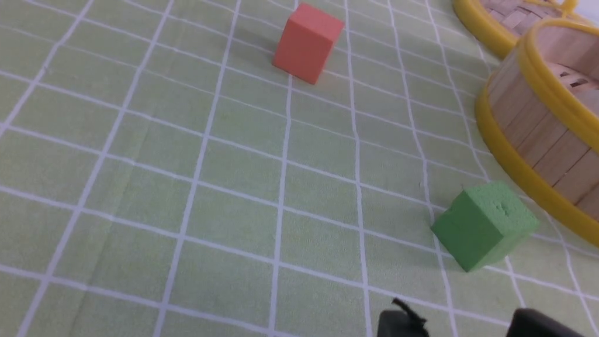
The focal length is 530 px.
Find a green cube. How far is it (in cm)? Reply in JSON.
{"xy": [485, 223], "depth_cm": 28.3}
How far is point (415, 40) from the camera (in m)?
0.49
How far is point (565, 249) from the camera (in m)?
0.35
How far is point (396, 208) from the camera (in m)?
0.32
